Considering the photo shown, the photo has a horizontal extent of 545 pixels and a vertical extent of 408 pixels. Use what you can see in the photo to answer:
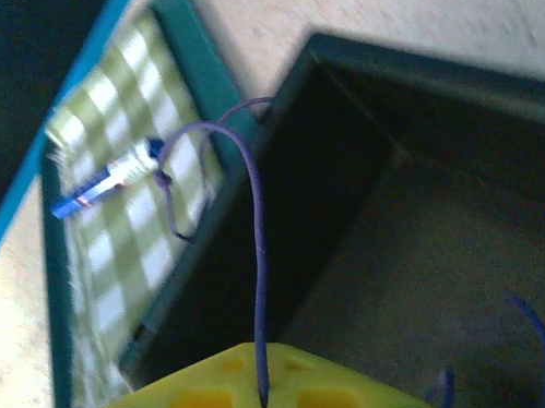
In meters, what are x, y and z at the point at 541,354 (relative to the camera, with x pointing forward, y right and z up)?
(0.143, 0.089, -0.050)

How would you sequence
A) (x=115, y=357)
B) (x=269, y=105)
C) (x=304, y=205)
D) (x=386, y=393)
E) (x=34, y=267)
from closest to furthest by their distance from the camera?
(x=386, y=393) < (x=269, y=105) < (x=304, y=205) < (x=115, y=357) < (x=34, y=267)

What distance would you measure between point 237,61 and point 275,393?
26.2 centimetres

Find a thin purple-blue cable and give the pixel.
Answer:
(258, 225)

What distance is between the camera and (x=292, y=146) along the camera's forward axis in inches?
5.97

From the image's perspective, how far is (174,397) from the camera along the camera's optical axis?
0.225ft

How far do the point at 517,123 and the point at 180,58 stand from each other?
0.275m

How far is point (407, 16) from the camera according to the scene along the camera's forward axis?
22.0 cm

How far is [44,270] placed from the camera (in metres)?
0.338

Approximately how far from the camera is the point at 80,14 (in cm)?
48.2

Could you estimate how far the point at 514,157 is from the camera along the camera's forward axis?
0.126m

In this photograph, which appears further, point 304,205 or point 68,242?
point 68,242

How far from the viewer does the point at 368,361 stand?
0.579 feet

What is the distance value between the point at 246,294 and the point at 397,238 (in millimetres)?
69

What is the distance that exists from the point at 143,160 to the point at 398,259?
185 millimetres

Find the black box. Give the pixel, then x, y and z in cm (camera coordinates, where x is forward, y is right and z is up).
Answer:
(400, 215), at (18.8, 5.5, -0.5)

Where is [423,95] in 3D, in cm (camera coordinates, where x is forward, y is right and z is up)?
(12.1, 4.2, 3.1)

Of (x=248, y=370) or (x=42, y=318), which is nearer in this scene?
(x=248, y=370)

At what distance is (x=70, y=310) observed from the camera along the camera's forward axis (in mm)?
308
